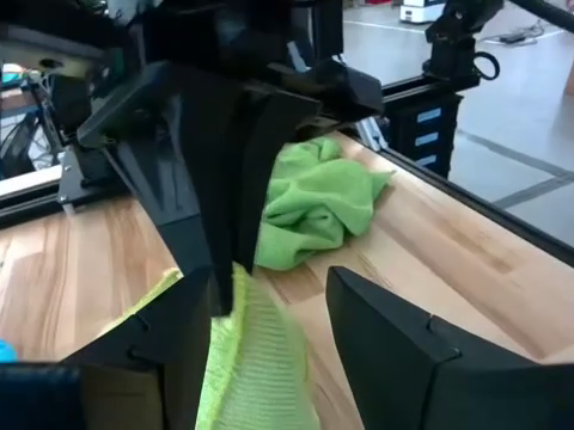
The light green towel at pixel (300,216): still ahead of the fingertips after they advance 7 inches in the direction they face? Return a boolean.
True
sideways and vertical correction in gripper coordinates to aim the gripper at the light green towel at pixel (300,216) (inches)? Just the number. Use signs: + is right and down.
(1.9, 2.9)
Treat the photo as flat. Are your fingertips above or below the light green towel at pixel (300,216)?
Below
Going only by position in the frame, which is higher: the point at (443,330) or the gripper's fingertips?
The gripper's fingertips
